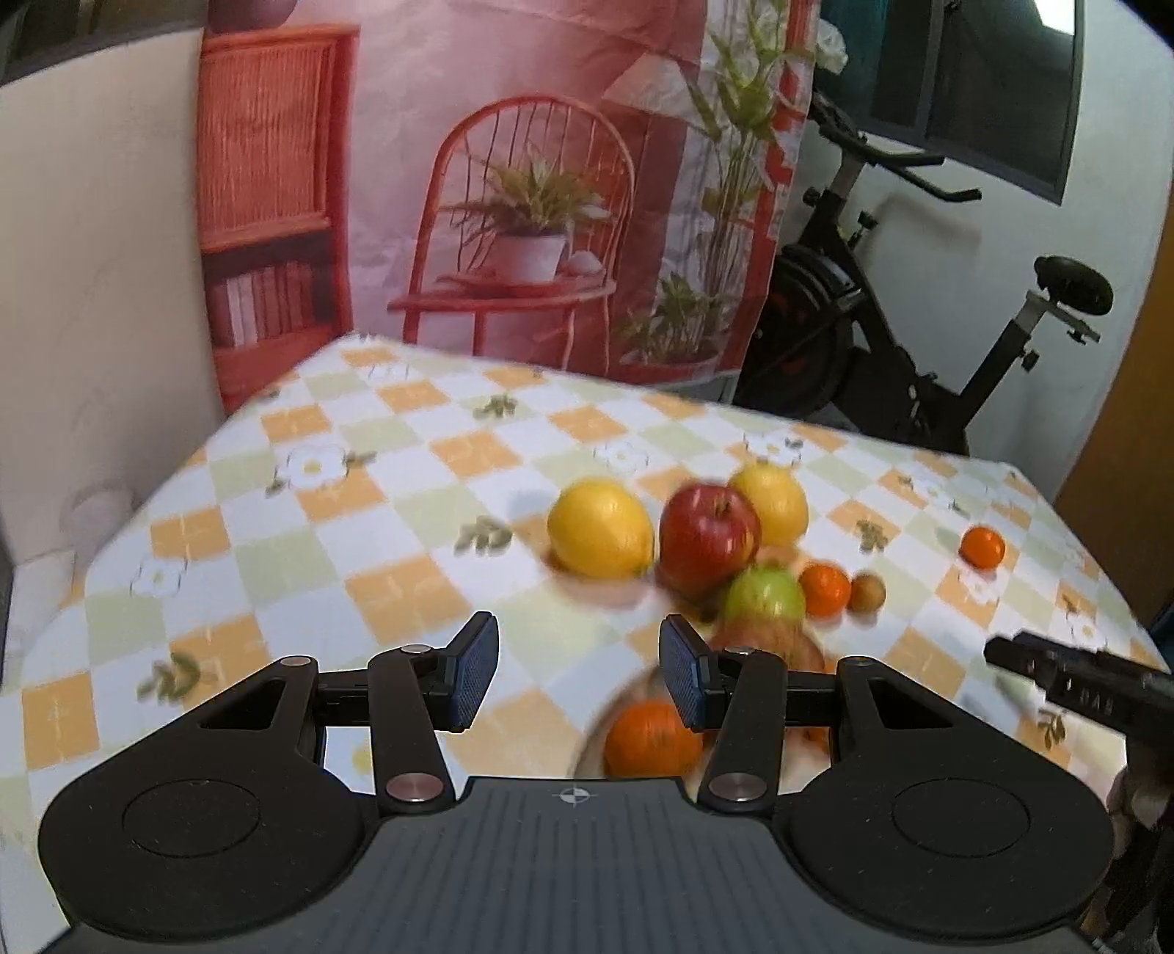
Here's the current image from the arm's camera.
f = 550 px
> Suppose a half-photo thumbnail must include the yellow lemon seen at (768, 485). Which half, right or left, should it show?
[a] left [b] right
[b]
> In a selfie-style mirrored version of this photo, is the yellow lemon on the right side?
[a] yes [b] no
[b]
